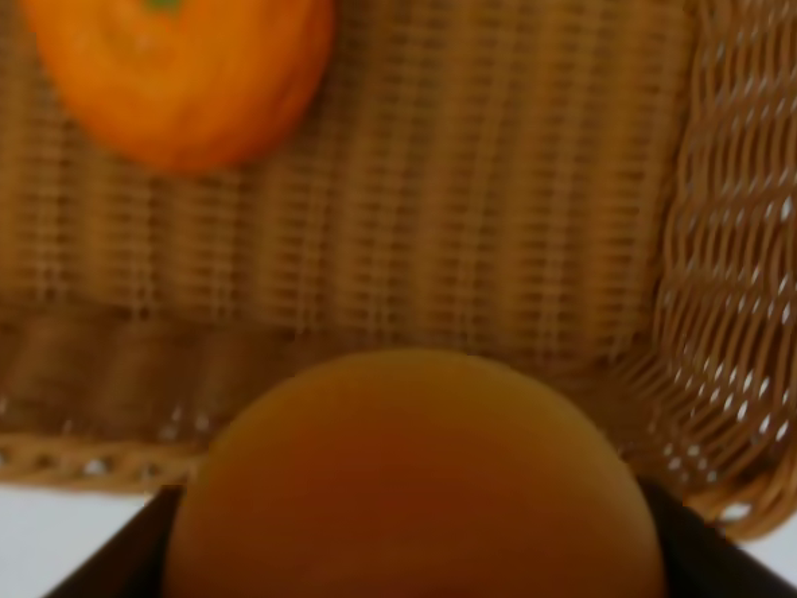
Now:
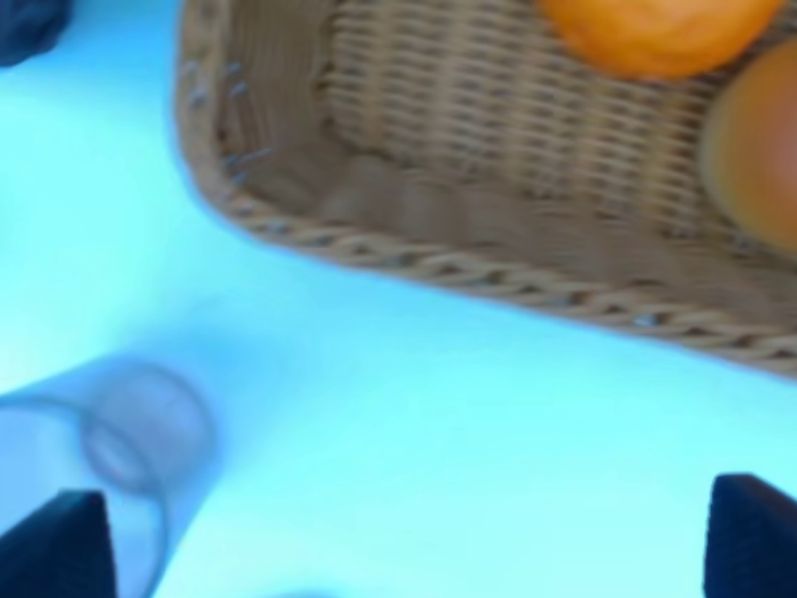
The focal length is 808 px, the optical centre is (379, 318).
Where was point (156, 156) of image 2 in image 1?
out of view
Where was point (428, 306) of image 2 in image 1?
hidden
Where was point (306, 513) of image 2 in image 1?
out of view
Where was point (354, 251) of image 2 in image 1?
out of view
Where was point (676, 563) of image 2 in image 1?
out of view
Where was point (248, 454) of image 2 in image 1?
out of view
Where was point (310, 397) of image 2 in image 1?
out of view
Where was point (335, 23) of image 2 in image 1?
out of view
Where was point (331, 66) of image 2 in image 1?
out of view
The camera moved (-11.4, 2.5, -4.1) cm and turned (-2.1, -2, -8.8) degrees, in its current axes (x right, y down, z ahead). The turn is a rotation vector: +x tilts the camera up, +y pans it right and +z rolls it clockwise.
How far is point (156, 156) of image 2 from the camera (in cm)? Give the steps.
Same point in image 1: out of view, so can't triangulate
Depth by eye ~ 29.6 cm
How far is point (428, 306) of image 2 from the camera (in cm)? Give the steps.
Same point in image 1: hidden, so can't triangulate
Depth by eye ~ 30.6 cm
